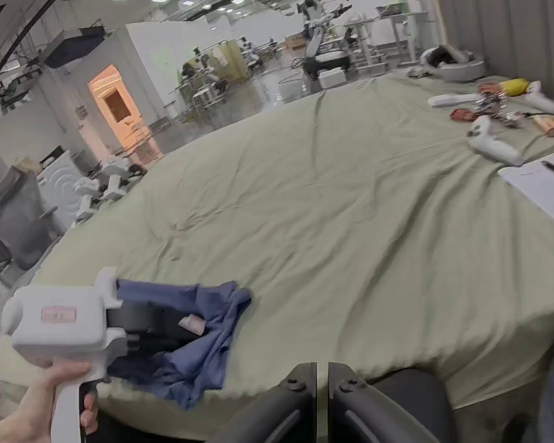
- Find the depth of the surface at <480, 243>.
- 26.9 cm.
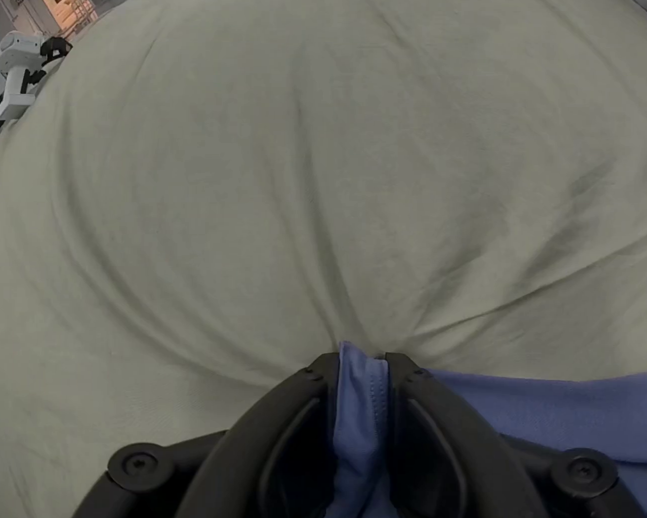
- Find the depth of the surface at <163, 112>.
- 15.3 cm.
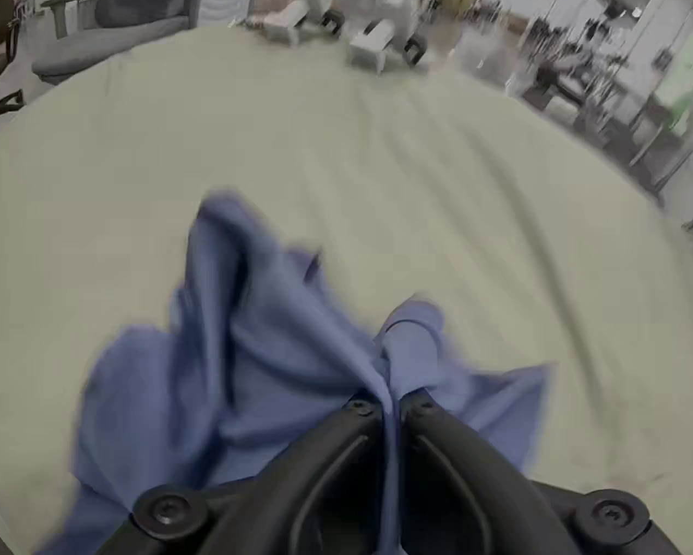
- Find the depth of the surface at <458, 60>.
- 268.2 cm.
